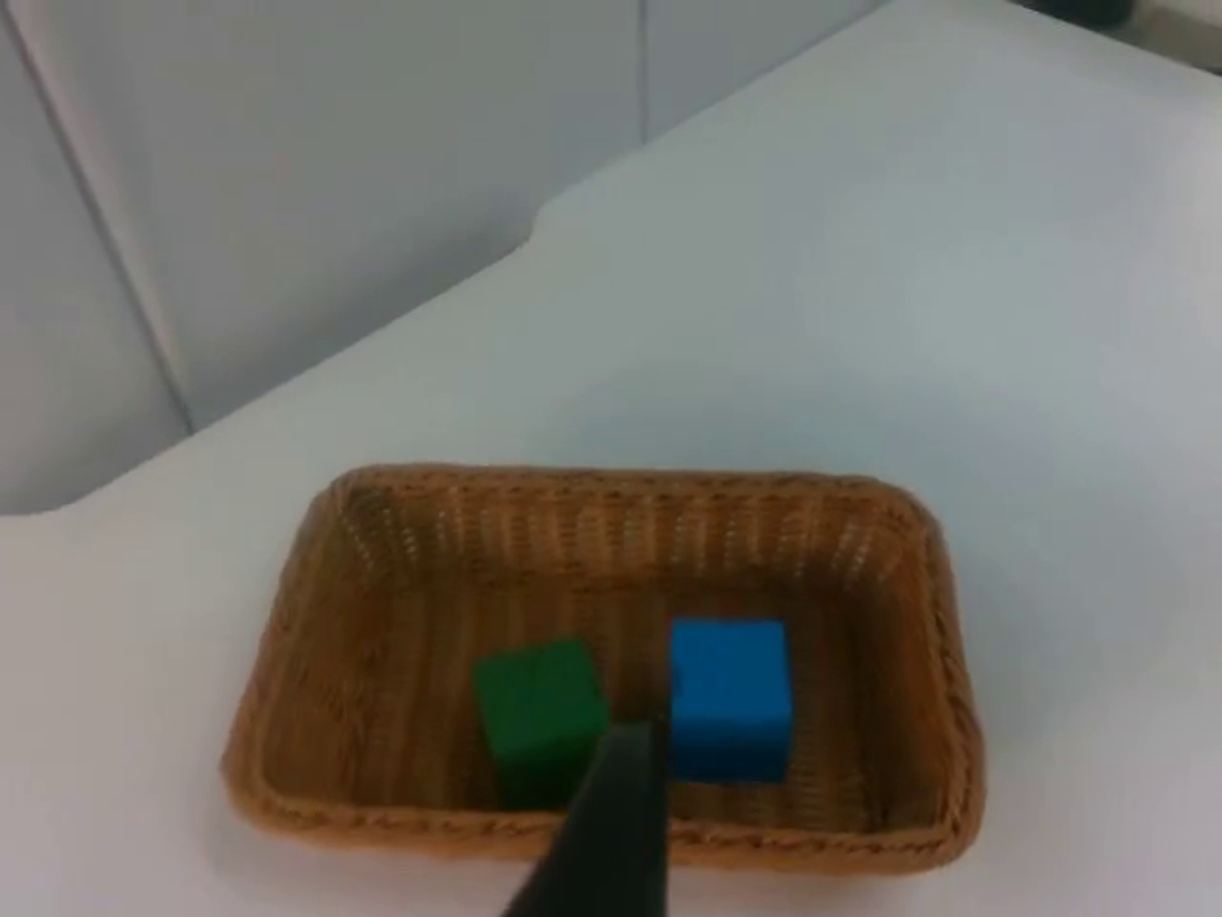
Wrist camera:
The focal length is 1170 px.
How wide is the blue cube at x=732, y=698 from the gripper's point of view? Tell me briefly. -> 1.9 inches wide.
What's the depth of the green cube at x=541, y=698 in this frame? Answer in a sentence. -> I'd estimate 18.9 inches.
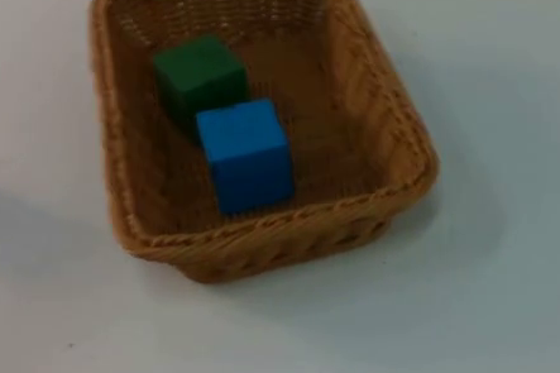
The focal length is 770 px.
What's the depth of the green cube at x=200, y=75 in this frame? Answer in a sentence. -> I'd estimate 21.1 inches.
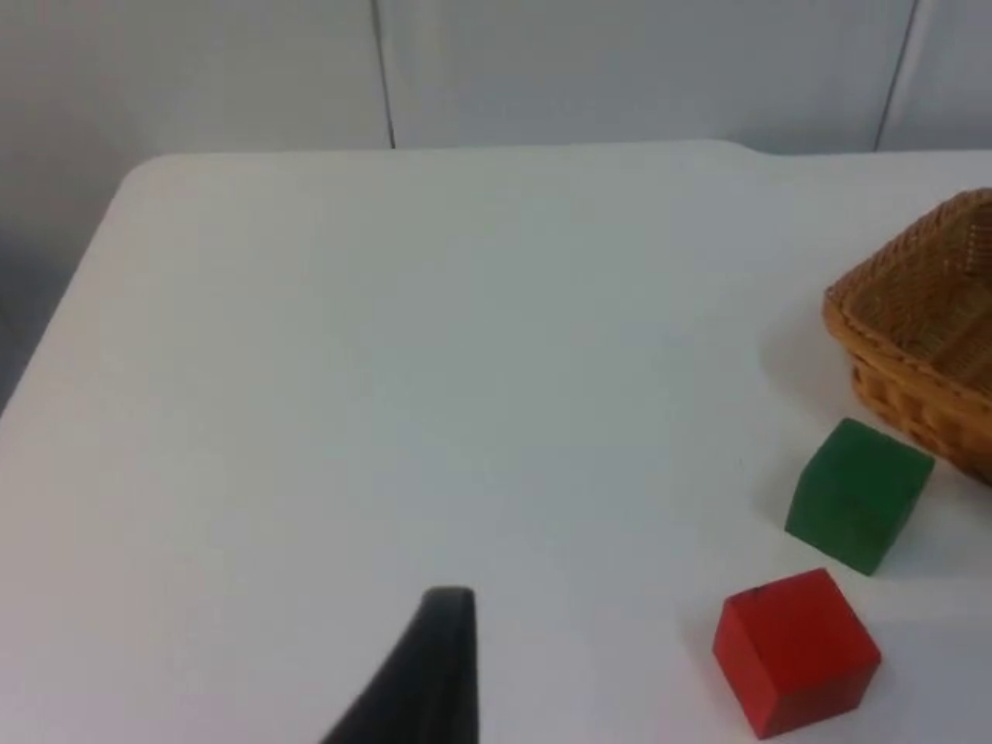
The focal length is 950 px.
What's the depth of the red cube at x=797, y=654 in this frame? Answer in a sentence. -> I'd estimate 15.8 inches.
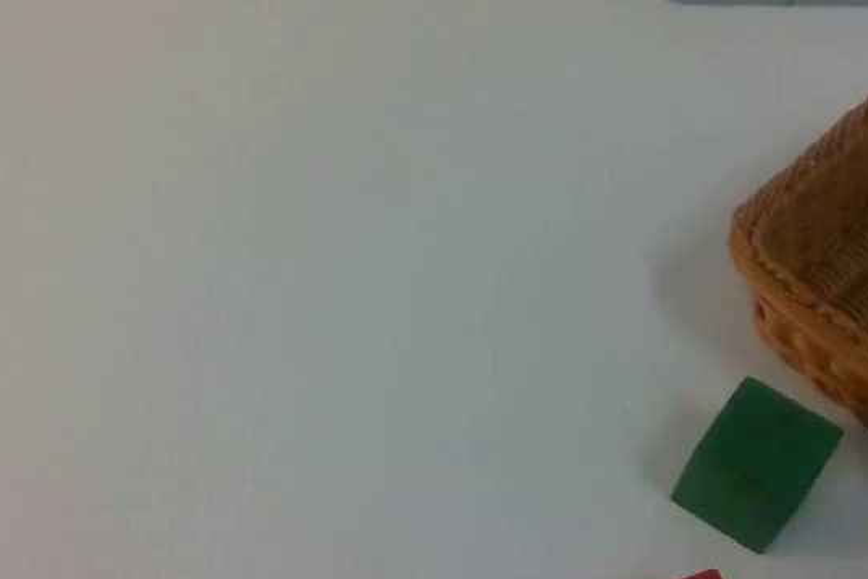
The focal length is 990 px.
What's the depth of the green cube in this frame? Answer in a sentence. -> I'd estimate 16.8 inches.
